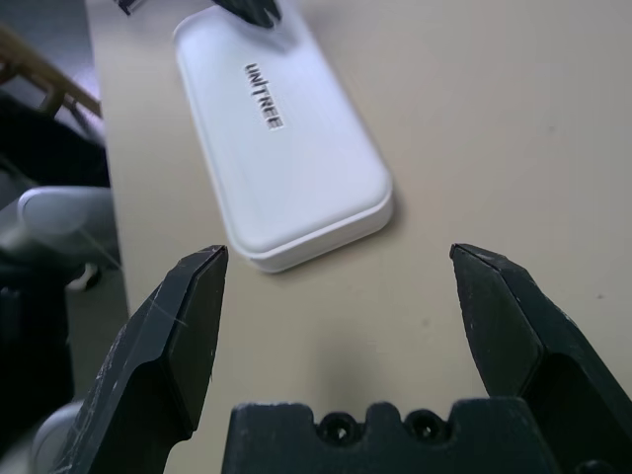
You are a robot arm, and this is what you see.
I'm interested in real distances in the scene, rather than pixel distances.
distance from the point at (527, 285) to the point at (421, 213) is roughly twelve centimetres
The 3D distance between the point at (546, 340) and the point at (263, 159) comes to eighteen centimetres.
The distance between the lens and the point at (175, 25) is thirty-two centimetres.
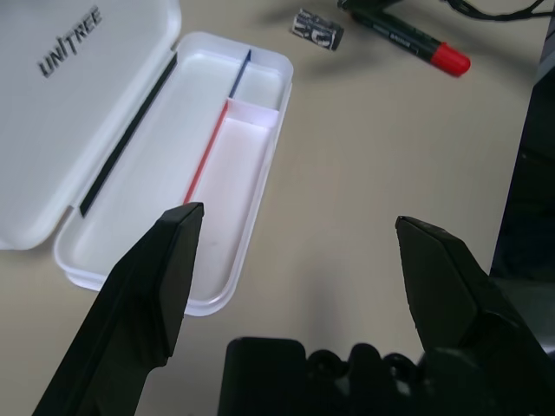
distance from the point at (27, 365) to the point at (300, 282) is roughly thirteen centimetres
The 3D distance between the point at (358, 43) and the point at (208, 225) comes to twenty-three centimetres.
The distance between the lens and the point at (158, 400) is fourteen centimetres.
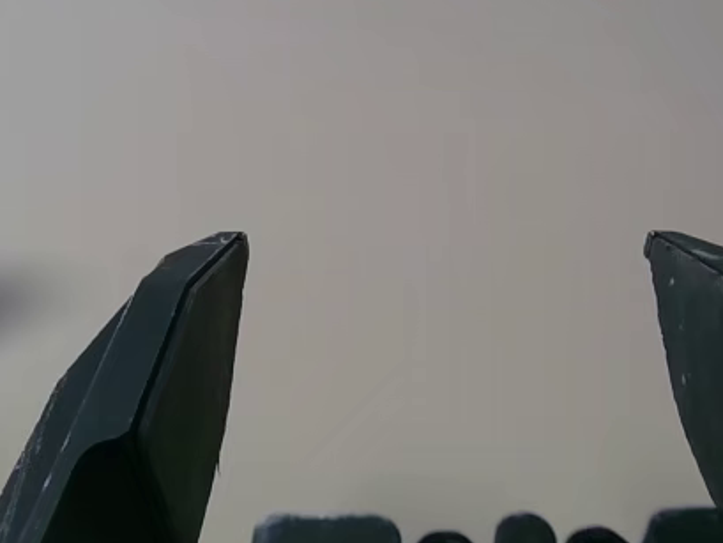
distance from the point at (271, 276) to the point at (142, 481) is roughly nineteen centimetres
The 3D distance between the point at (667, 177) and the point at (237, 73) comes to twenty-five centimetres.
The distance between the lens and the point at (142, 481) is eight centimetres.
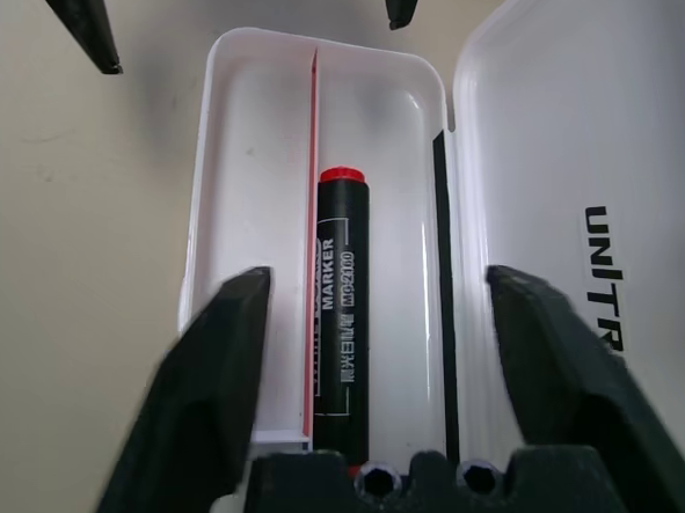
distance from the point at (182, 213) to the point at (201, 366) is roughly nine centimetres
The 3D distance between the point at (138, 322) and the point at (606, 225) comes to fourteen centimetres.
The distance between the lens and the point at (34, 273) is fourteen centimetres.
